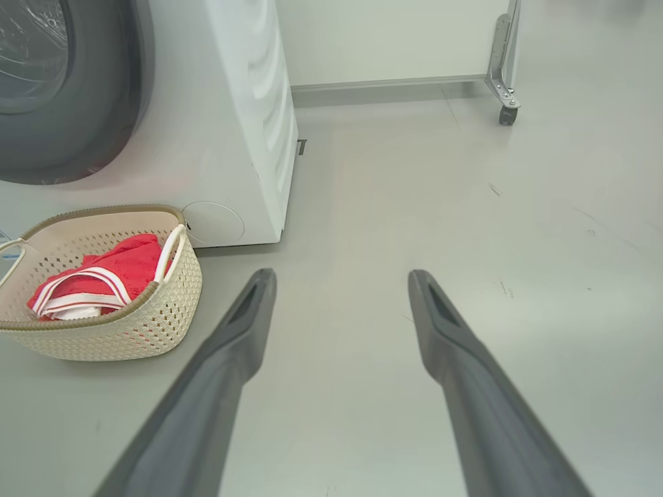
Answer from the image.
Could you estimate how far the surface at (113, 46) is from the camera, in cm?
37.4 cm.
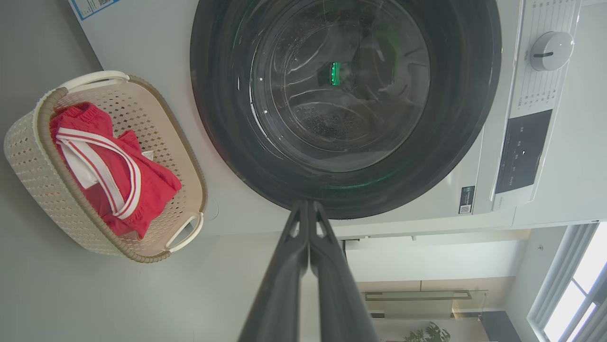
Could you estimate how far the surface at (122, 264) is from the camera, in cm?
47.1 cm.
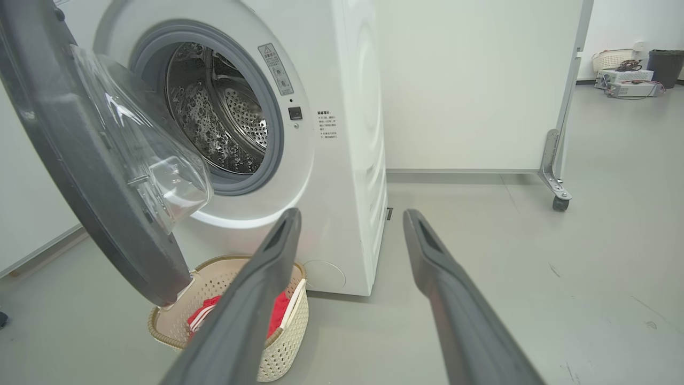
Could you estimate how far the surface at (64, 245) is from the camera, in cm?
105.2 cm.
